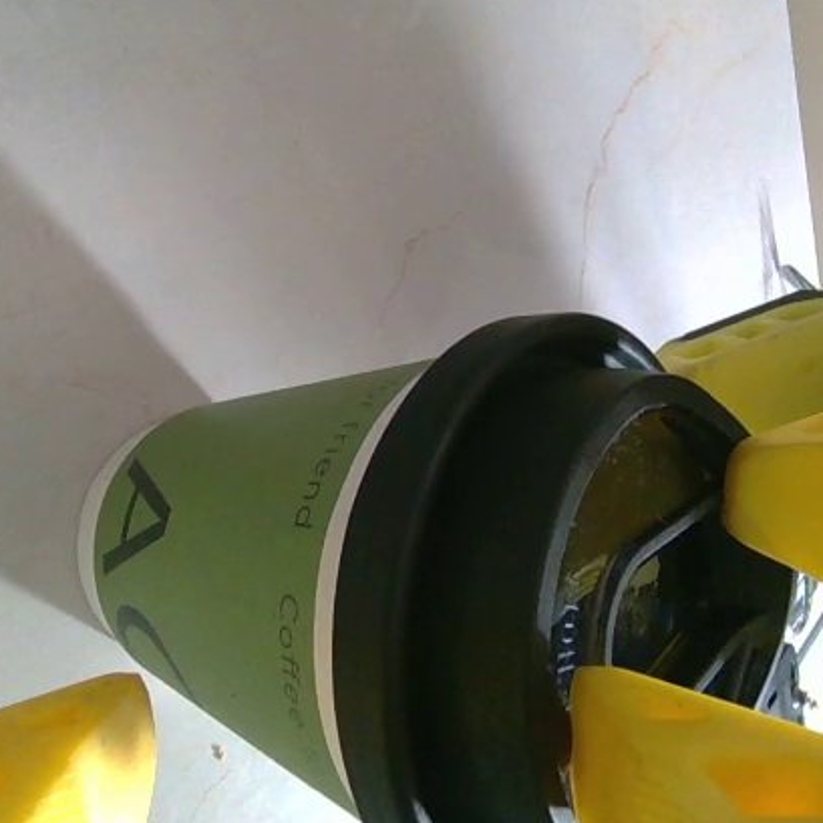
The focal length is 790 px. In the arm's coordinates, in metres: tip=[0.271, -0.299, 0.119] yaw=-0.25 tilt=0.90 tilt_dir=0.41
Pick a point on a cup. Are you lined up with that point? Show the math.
Cup: pixel (250, 564)
Where the gripper would land, going straight down: (354, 713)
Gap right in the image ≈ 0.002 m
Gap up in the image ≈ 0.016 m
Image right, in the arm's axes = (cos(yaw), sin(yaw)) = (cos(-0.25), sin(-0.25)) = (0.969, -0.247)
Image up, in the arm's axes = (-sin(yaw), cos(yaw)) = (0.247, 0.969)
Move = gap right · image right + gap up · image up = 0.002 · (0.969, -0.247) + 0.016 · (0.247, 0.969) = (0.006, 0.015) m
New position = tip + move = (0.271, -0.299) + (0.006, 0.015) = (0.277, -0.284) m
Distance to move = √(0.006² + 0.015²) = 0.016 m
Lined up (within 0.02 m)? 0.016 < 0.02, so yes
